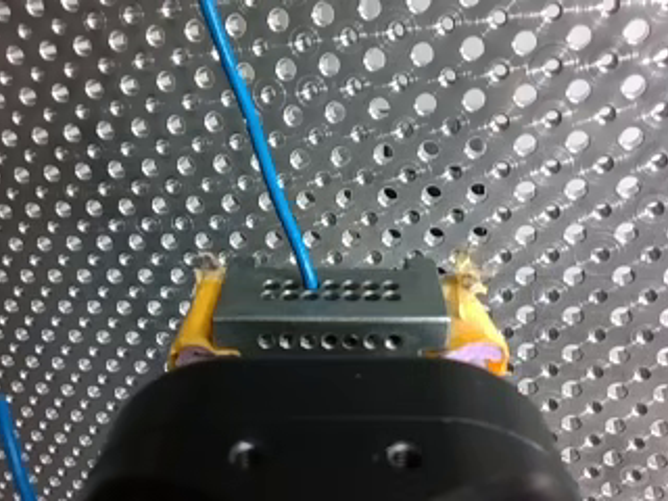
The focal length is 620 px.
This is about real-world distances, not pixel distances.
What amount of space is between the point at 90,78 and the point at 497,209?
0.202m

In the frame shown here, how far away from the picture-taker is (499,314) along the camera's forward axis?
0.974ft

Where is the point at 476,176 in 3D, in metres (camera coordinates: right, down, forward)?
(0.062, -0.032, 0.273)

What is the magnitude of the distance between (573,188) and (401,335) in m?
0.175

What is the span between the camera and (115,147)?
31.5 centimetres

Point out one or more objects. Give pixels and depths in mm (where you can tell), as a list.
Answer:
- connector [326,299]: 122 mm
- blue cable [251,134]

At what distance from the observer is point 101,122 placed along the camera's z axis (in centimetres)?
31.2

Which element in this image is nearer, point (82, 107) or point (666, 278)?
point (666, 278)

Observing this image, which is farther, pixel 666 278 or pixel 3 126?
pixel 3 126

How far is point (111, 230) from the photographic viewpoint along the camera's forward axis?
338 mm

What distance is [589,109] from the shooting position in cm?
25.0

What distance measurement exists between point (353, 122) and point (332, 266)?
0.073 metres

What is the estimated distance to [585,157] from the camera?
0.846 ft

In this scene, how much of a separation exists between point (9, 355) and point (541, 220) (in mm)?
339

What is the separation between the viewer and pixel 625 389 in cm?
29.6

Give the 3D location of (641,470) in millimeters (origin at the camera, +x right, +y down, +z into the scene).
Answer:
(153, 109, 312)

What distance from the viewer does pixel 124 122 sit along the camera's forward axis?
30.8 cm

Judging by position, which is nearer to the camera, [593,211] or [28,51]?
[593,211]
